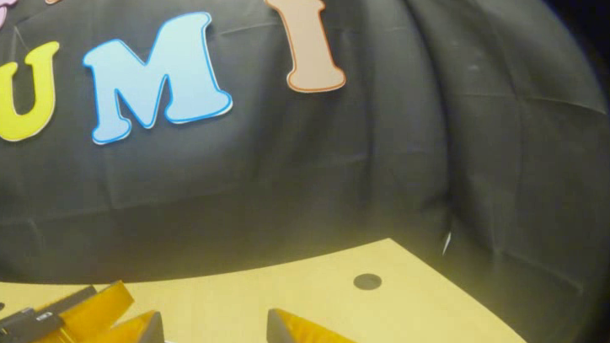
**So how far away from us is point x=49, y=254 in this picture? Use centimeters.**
Around 43.2 cm.

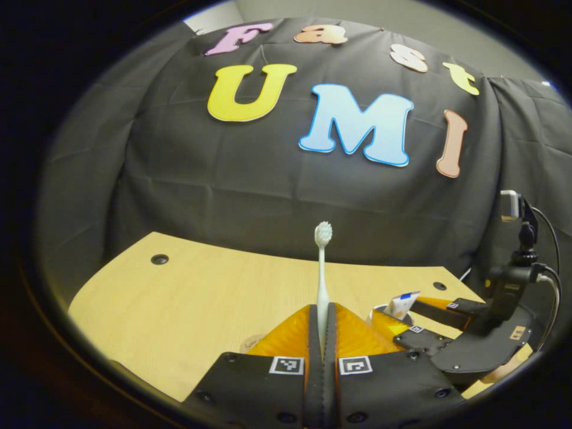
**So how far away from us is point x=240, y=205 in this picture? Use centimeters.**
Around 75.9 cm.

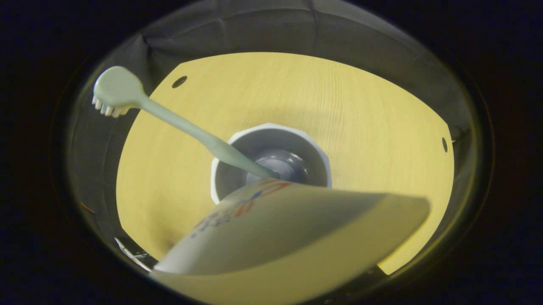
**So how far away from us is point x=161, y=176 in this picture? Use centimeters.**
Around 18.8 cm.

